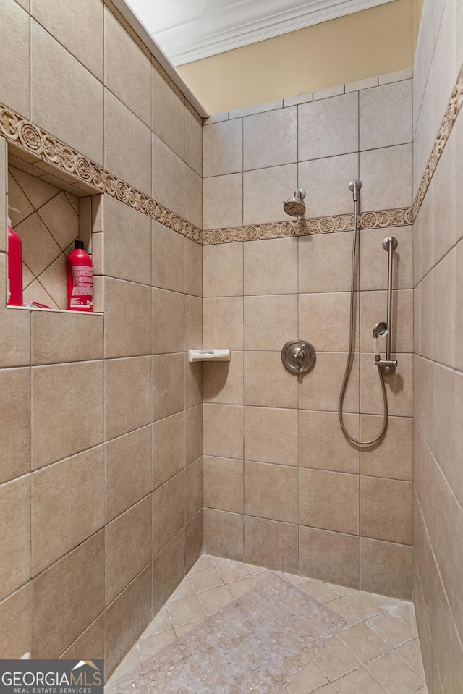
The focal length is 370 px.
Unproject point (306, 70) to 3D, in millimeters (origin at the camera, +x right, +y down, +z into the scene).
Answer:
(376, -1387, 1843)

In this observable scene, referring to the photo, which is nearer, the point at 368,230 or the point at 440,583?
the point at 440,583

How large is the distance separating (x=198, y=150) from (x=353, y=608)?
91.7 inches

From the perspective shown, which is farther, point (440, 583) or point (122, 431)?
point (122, 431)

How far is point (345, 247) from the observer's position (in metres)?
1.73

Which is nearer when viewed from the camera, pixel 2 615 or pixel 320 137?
pixel 2 615

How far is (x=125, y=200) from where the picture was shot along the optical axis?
4.46 feet

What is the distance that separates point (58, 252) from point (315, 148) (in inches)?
50.9

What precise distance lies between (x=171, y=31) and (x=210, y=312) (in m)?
1.57

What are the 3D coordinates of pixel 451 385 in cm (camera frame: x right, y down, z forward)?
(56, 10, 94)

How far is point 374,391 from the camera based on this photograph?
67.2 inches

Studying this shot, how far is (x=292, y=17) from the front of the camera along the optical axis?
6.08 ft

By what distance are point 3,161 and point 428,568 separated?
1.76 m

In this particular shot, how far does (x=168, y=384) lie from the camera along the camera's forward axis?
1.66 m

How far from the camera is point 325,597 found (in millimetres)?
1691

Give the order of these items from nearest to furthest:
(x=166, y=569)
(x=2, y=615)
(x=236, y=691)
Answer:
1. (x=2, y=615)
2. (x=236, y=691)
3. (x=166, y=569)

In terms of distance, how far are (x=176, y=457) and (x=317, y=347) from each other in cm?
86

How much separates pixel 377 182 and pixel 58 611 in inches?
79.9

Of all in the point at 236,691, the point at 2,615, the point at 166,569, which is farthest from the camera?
the point at 166,569

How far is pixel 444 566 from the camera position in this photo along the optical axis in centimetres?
99

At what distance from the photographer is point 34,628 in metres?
1.00

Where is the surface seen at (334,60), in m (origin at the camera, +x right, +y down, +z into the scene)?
(0.51, -1.40, 1.80)

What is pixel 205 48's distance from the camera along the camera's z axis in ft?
6.72
